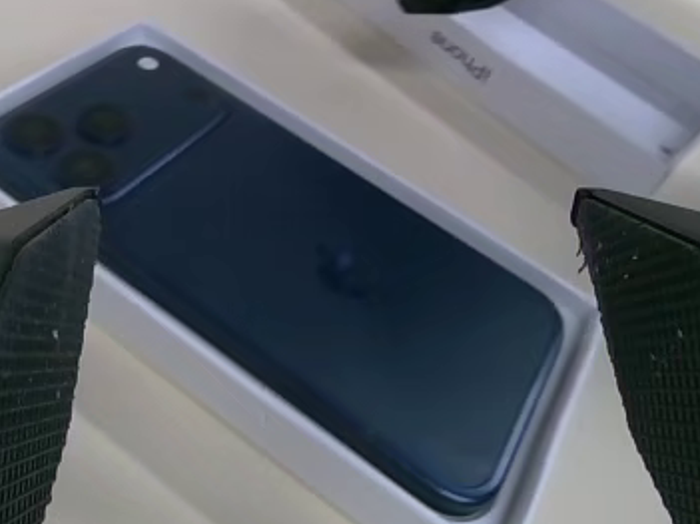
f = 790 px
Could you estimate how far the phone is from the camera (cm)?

It's 19.7 centimeters away.

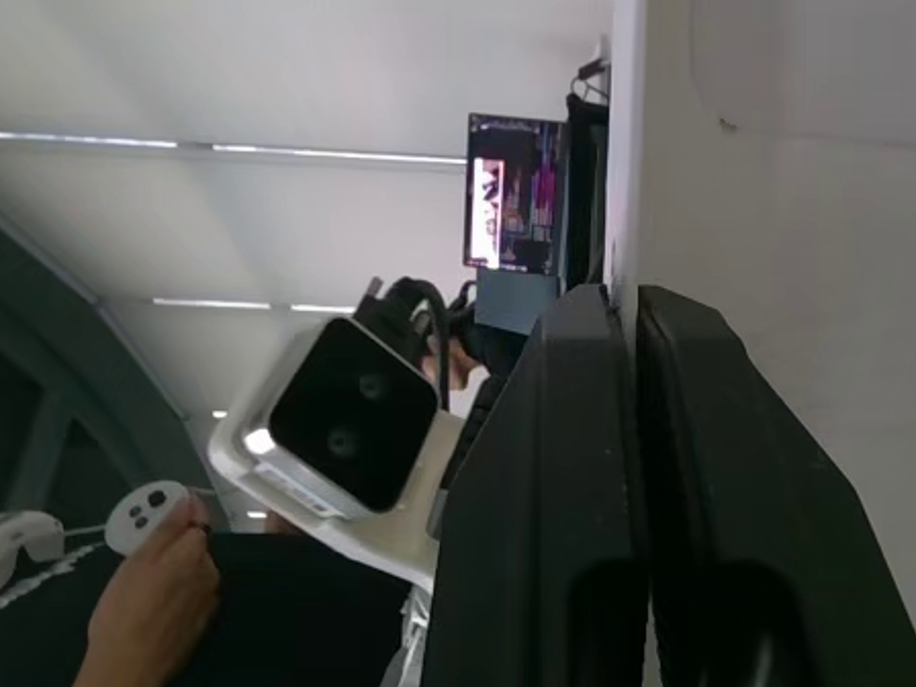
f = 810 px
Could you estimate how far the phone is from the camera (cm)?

It's 21.2 centimeters away.

